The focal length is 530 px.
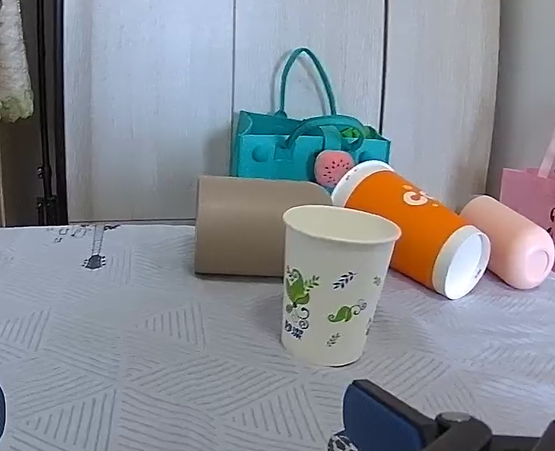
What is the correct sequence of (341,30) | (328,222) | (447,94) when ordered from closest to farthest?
(328,222) < (341,30) < (447,94)

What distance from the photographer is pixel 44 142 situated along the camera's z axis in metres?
1.132

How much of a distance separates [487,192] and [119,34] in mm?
1035

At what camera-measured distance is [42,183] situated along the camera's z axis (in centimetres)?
136.0

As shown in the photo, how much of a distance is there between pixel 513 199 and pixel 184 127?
0.762 metres

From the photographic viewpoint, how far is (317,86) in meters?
1.140

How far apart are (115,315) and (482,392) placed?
237 mm

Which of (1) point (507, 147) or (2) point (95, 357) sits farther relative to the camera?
(1) point (507, 147)

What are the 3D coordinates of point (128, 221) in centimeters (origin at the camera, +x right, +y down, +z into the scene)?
(-32.1, -1.0, 111.7)

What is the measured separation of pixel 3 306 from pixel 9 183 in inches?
39.29

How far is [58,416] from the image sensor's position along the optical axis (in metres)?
0.224

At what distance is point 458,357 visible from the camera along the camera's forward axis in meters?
0.326

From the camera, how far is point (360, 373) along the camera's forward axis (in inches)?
11.73

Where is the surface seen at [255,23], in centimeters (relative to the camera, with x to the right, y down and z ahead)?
(-3.2, -42.9, 107.3)

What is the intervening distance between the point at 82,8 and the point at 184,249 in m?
0.747

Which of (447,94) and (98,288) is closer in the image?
(98,288)

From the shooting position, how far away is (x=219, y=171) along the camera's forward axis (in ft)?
3.761

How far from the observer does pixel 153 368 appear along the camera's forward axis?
0.278 meters

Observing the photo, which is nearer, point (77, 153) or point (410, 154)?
point (77, 153)

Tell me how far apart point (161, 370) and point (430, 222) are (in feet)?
0.826

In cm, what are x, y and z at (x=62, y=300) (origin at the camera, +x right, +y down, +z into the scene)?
(-14.7, 5.1, 34.0)

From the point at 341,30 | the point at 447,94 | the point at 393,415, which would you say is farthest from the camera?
the point at 447,94

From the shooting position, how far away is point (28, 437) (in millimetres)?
206
